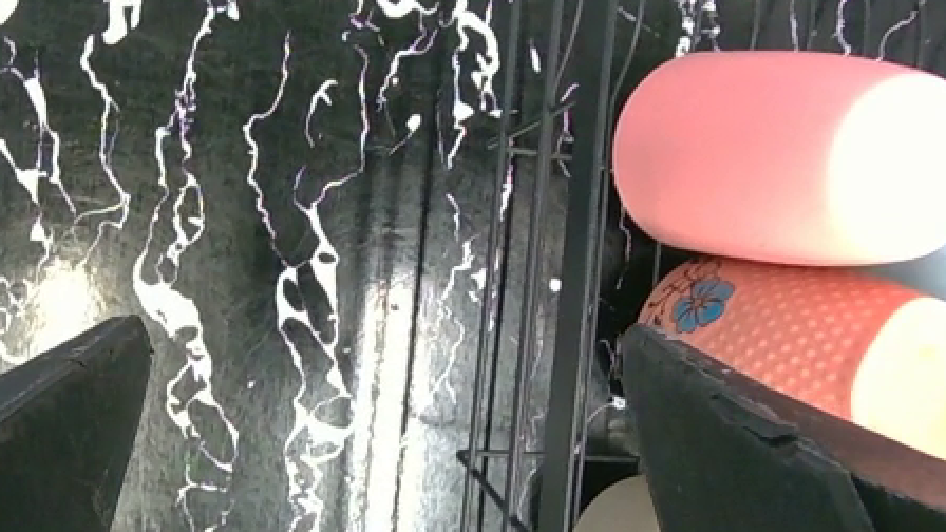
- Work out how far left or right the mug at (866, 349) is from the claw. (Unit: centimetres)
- right by 13.5 cm
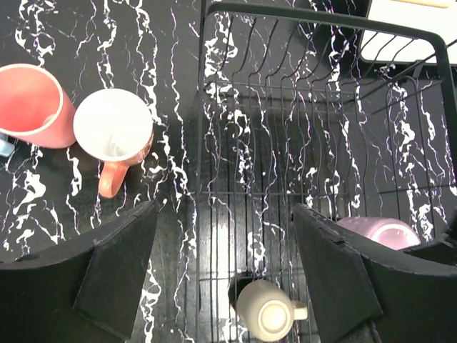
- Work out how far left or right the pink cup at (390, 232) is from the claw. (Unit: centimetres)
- right by 19.6 cm
